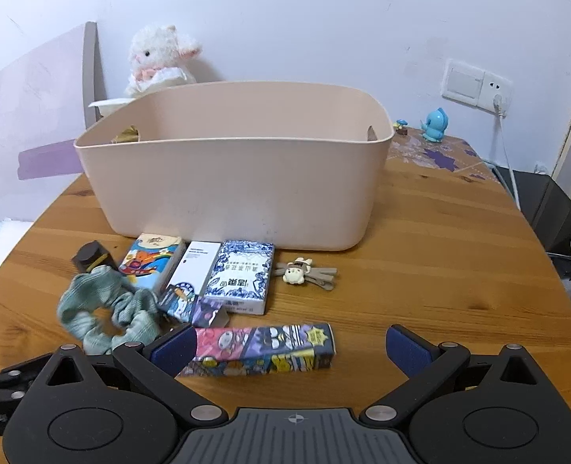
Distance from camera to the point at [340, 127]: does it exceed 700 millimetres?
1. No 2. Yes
1

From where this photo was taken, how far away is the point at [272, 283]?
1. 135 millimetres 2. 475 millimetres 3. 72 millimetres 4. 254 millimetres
4

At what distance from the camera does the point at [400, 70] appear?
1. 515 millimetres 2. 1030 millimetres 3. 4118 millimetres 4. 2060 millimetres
1

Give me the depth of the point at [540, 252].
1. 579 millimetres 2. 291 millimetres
2

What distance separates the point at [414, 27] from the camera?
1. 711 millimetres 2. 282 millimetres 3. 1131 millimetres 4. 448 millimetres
4

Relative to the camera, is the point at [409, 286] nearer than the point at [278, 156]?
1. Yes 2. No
2

